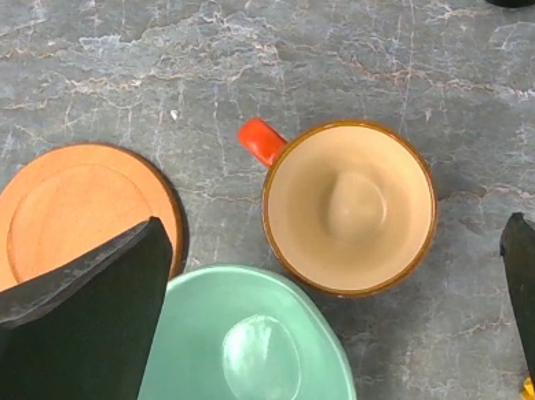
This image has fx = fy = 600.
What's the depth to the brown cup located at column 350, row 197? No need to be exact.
22 cm
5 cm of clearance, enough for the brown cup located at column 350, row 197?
No
